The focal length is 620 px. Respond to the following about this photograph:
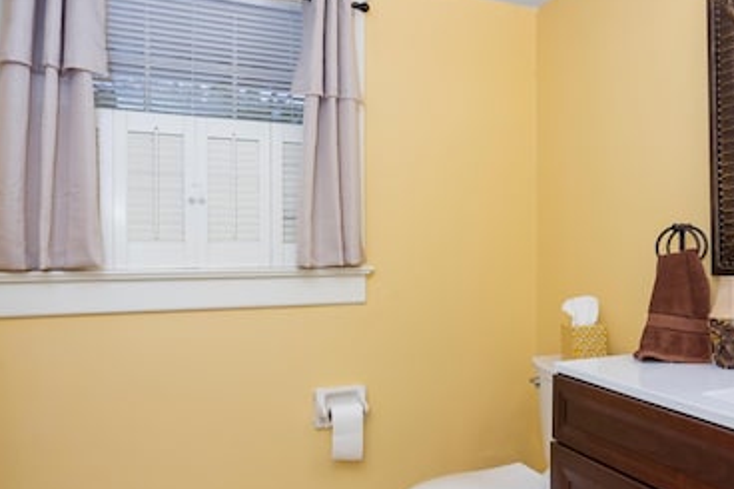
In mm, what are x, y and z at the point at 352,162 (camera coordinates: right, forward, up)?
(-41, 2269, 293)

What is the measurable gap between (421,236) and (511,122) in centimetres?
64

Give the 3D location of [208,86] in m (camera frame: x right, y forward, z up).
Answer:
(-0.53, 2.26, 0.54)

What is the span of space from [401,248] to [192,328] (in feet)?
2.63

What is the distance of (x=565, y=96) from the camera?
2.40 meters

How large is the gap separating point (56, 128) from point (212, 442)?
1120 millimetres

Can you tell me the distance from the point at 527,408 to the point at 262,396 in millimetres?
1107

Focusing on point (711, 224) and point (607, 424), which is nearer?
point (607, 424)

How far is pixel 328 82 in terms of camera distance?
2247 millimetres

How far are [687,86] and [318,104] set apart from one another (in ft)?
4.07

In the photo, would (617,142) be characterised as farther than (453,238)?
No

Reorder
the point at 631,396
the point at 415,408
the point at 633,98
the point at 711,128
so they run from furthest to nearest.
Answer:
the point at 415,408 → the point at 633,98 → the point at 711,128 → the point at 631,396

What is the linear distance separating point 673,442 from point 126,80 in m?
1.96

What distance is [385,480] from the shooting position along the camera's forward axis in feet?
7.89

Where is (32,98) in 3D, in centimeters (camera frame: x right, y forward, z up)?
(-98, 204, 43)

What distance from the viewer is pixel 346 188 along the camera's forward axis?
2.27m

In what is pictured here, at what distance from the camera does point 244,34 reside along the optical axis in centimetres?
231

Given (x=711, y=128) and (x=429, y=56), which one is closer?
(x=711, y=128)

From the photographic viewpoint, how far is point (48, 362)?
6.90 ft

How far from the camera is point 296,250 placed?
2.30 metres

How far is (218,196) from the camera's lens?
2.26 meters

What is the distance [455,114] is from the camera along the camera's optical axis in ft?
8.22

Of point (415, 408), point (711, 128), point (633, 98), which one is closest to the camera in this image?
point (711, 128)
